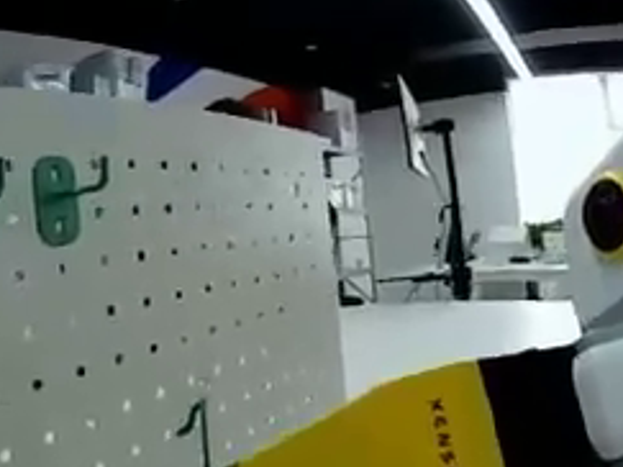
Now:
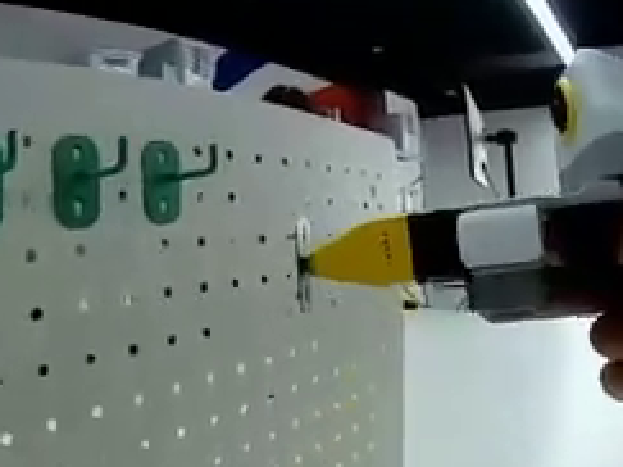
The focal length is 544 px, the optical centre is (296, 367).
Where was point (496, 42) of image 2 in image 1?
[432, 33]
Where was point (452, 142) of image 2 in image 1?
[389, 135]
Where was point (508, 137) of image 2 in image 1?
[446, 125]
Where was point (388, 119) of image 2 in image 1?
[325, 117]
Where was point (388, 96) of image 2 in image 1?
[325, 93]
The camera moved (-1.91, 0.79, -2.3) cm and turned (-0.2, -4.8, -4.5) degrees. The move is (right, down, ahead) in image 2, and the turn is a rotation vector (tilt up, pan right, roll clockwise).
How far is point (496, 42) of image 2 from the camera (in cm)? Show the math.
Match in image 1: (432, 33)
Lens distortion: too large to triangulate
Estimated depth ≈ 384.0 cm
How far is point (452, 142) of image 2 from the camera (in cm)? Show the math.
Match in image 1: (389, 135)
Lens distortion: too large to triangulate
Estimated depth ≈ 504.4 cm
